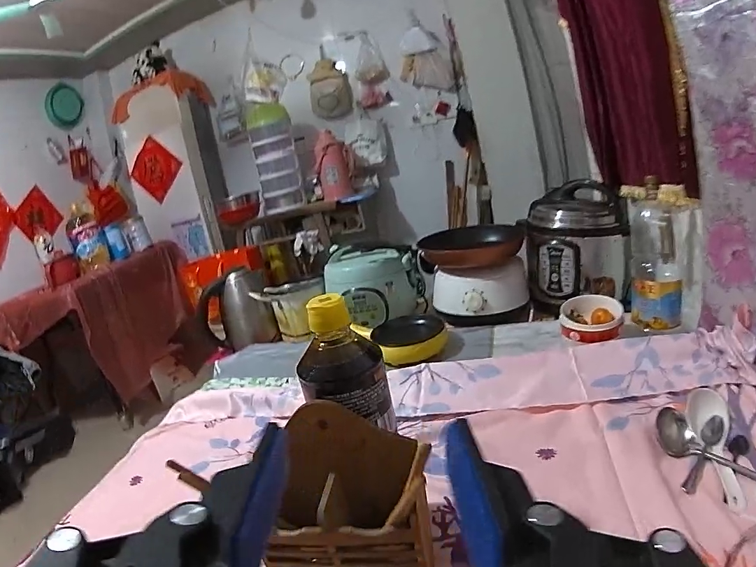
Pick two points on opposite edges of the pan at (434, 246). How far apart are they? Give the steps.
Actual size ≈ 23.3 cm
Edges: (418, 250), (523, 243)
Size in pixels = sqrt((523 - 418)^2 + (250 - 243)^2) = 105 px
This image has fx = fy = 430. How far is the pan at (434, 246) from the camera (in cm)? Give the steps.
Depth = focal length * actual size / size in pixels = 430 * 23.3 / 105 = 95.4 cm
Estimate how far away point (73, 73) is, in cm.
220.5
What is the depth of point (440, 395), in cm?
64.4
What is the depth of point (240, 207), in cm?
215.1
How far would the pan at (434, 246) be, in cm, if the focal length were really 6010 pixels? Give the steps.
Depth = focal length * actual size / size in pixels = 6010 * 23.3 / 105 = 1333.6 cm
